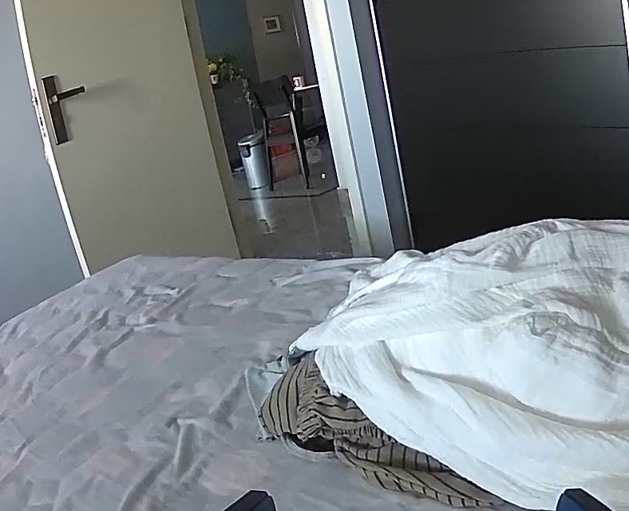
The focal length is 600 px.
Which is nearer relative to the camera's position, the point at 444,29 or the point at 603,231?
the point at 603,231

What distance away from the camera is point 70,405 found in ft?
2.563

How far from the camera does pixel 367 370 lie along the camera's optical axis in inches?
19.25

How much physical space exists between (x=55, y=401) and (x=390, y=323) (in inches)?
22.26

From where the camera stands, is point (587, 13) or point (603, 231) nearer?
point (603, 231)

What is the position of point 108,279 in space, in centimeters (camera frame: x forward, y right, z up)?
(138.5, -50.2, -4.4)

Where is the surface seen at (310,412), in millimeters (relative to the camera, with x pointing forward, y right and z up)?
(510, -5, -137)

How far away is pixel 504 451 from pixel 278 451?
255mm

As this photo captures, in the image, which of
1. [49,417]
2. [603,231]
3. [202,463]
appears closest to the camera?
[603,231]

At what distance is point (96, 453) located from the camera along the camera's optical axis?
63.9 centimetres

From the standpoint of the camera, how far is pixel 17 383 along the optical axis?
0.911 metres

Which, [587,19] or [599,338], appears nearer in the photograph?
[599,338]

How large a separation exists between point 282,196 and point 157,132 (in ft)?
6.922

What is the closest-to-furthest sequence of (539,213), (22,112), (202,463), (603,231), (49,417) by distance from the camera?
(603,231), (202,463), (49,417), (539,213), (22,112)

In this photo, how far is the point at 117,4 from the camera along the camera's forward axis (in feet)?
7.005

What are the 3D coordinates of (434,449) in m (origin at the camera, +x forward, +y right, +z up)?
(0.430, 0.091, -0.148)

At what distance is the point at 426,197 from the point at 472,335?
161.7cm

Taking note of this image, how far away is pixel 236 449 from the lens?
0.592m

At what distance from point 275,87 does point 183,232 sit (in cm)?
209.3

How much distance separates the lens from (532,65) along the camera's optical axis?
1.587 m

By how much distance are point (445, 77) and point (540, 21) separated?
37.7cm

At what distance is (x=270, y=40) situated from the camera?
6160 mm

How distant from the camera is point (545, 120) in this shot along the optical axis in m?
1.617
